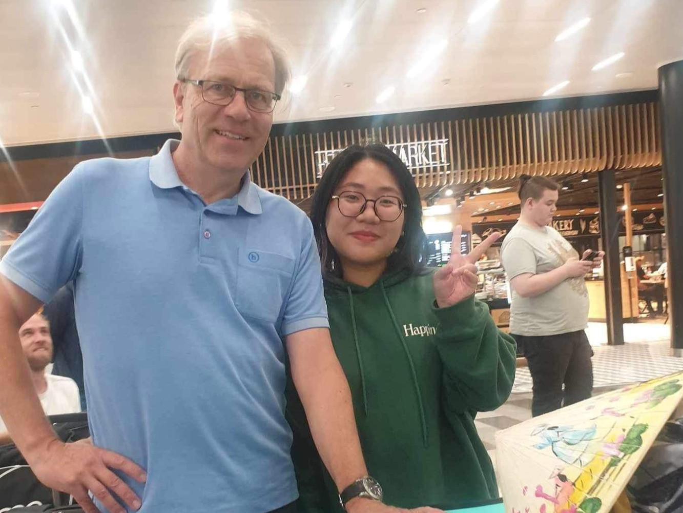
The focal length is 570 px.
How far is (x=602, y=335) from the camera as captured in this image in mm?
9733

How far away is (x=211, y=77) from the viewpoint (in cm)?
102

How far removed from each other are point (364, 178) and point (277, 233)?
1.01ft

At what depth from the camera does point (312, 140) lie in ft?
27.7

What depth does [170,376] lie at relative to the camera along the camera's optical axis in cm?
95

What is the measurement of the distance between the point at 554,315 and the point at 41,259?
2758mm

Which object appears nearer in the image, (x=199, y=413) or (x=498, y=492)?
(x=199, y=413)

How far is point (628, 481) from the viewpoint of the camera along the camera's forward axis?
602 millimetres

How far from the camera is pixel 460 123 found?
847cm

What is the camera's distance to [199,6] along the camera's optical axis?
4.59m

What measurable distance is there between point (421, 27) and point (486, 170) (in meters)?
3.58

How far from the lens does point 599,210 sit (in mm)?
8672

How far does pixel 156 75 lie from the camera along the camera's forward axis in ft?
19.5

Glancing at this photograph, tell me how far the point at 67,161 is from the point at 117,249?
8.30 meters

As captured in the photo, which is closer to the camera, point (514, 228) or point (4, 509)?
point (4, 509)

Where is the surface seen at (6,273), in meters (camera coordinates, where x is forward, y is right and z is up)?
(0.94, -0.56, -0.03)

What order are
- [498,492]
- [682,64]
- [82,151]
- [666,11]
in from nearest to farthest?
[498,492]
[666,11]
[682,64]
[82,151]

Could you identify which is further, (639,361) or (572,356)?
(639,361)

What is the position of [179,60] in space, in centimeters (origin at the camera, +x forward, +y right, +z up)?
(110, -31, 38)

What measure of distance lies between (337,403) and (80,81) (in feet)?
19.6

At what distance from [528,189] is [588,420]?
2878mm

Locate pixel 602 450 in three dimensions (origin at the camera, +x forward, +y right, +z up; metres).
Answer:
(0.62, 0.28, -0.21)

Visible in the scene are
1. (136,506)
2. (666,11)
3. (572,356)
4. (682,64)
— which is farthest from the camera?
(682,64)
